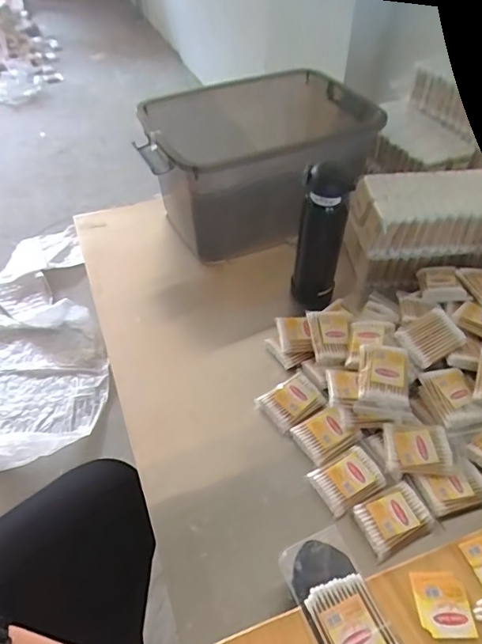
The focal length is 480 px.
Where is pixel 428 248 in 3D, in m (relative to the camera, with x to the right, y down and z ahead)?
(0.280, -0.109, 0.712)

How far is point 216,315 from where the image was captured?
928 millimetres

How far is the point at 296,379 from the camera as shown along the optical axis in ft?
2.079

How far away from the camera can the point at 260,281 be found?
2.888ft

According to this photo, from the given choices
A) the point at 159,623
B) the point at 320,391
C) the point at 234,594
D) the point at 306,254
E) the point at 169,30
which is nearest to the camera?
the point at 234,594

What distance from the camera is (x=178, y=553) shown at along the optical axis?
1.733 feet

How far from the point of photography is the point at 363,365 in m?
0.588

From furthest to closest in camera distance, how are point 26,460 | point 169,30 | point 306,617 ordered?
point 169,30 > point 26,460 > point 306,617

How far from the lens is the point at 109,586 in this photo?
57.9cm

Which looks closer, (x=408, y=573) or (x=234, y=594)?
(x=408, y=573)

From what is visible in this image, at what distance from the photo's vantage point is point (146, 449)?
569 millimetres

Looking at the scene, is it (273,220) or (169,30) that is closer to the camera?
(273,220)

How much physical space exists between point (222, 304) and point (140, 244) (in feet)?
0.661

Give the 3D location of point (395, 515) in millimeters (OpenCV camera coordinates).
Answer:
(165, 206, 509)

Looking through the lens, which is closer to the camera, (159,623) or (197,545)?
(197,545)

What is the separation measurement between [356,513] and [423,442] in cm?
11.3

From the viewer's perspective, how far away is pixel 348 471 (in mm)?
547

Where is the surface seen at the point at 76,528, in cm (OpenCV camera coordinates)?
(-20.1, 25.1, 58.3)

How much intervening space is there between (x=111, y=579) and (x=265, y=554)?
201 mm

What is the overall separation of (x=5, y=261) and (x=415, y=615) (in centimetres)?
148.3

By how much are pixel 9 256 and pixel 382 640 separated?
145.7 cm

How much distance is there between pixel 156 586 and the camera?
88.8 cm

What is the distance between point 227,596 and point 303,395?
24.4 centimetres
